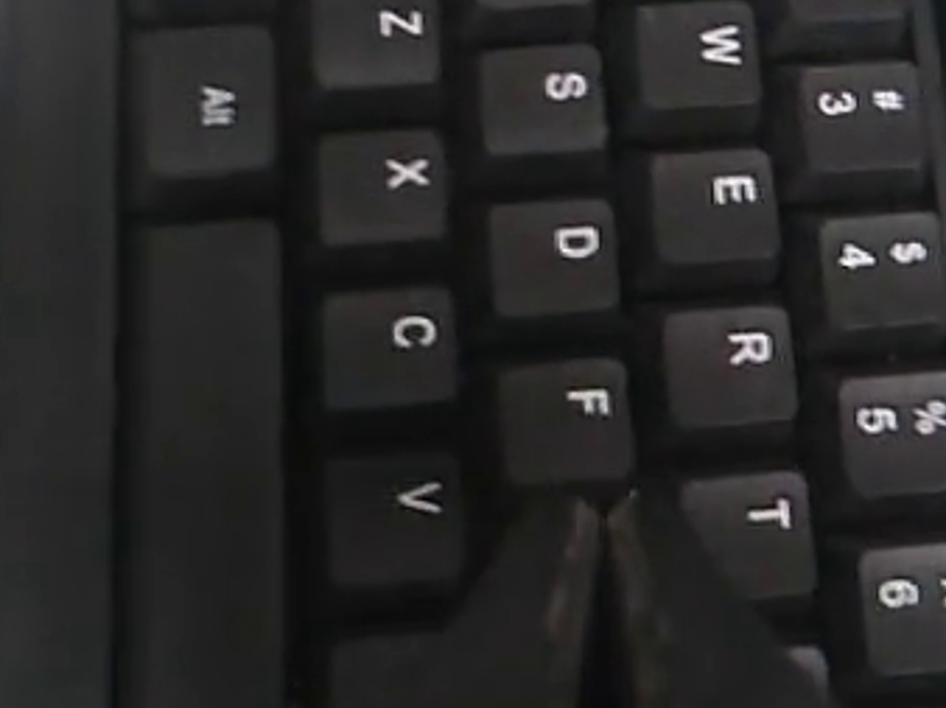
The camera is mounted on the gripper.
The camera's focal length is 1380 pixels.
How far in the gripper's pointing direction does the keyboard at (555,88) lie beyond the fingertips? 2.4 inches.
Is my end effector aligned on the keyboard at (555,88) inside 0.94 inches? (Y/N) N.
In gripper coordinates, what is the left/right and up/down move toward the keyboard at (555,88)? Left: 0.2 inches / up: 1.5 inches.
